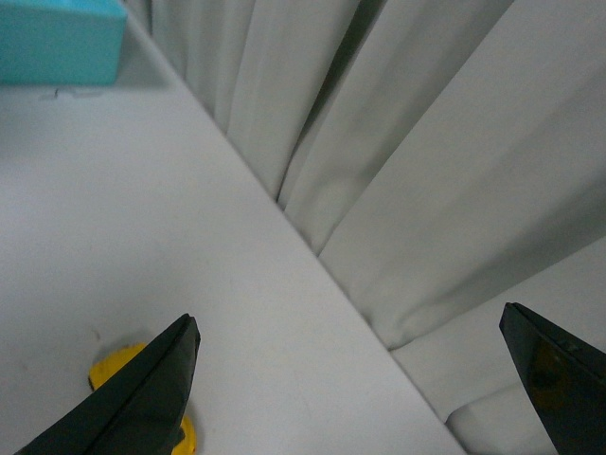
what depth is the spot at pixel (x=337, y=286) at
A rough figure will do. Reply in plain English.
The camera depth at the spot at pixel (x=337, y=286) is 47 cm.
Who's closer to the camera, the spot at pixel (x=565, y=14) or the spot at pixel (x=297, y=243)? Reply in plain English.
Comparing the spot at pixel (x=565, y=14) and the spot at pixel (x=297, y=243), the smaller distance from the camera belongs to the spot at pixel (x=565, y=14).
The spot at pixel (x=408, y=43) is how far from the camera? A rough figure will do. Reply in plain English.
The camera depth at the spot at pixel (x=408, y=43) is 29 cm.
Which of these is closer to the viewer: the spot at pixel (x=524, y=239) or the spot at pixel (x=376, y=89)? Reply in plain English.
Checking the spot at pixel (x=524, y=239) against the spot at pixel (x=376, y=89), the one with less depth is the spot at pixel (x=524, y=239).
